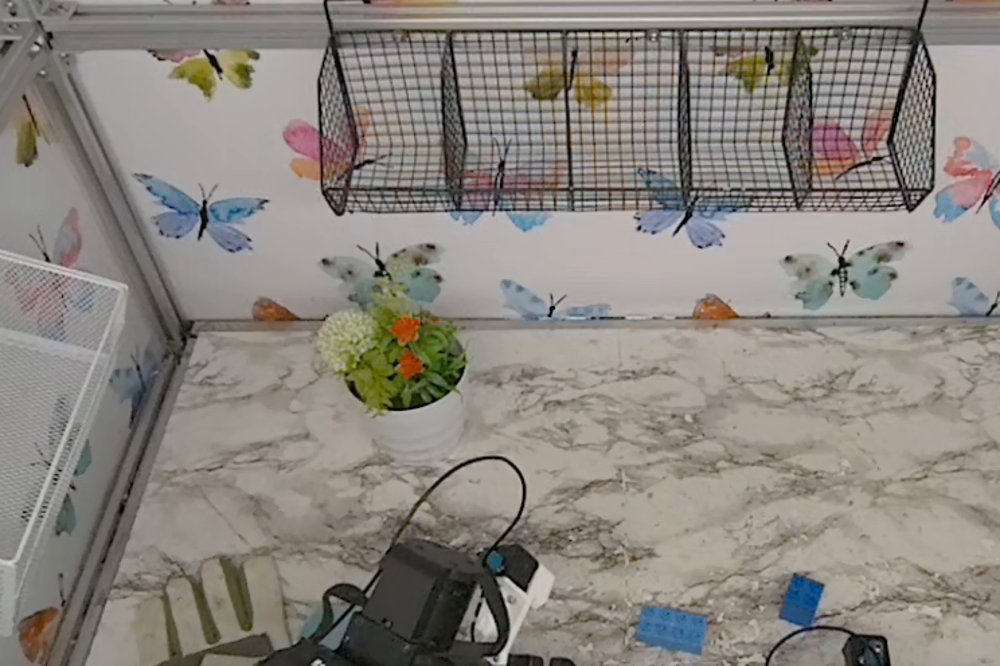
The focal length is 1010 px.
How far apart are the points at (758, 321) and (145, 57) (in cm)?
73.1
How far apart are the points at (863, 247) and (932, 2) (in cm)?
31.4
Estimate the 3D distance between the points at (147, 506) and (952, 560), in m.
0.839
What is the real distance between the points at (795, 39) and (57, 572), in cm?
90.7
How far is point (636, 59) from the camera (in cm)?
96.4
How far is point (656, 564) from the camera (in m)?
1.028
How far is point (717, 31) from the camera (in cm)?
94.1
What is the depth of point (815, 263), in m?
1.209
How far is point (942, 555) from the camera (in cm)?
102.9
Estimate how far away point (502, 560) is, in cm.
76.5
